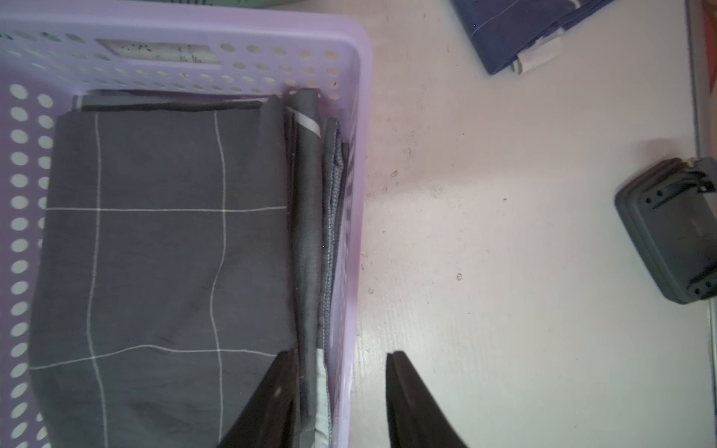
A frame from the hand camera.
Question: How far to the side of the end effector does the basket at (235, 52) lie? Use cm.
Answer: 6.4 centimeters left

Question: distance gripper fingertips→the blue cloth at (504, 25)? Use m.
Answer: 0.260 meters

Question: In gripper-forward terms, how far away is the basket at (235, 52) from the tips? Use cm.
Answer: 10.0 centimeters

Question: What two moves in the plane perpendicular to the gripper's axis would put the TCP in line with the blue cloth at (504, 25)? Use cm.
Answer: 12.4 centimeters right; 13.1 centimeters up

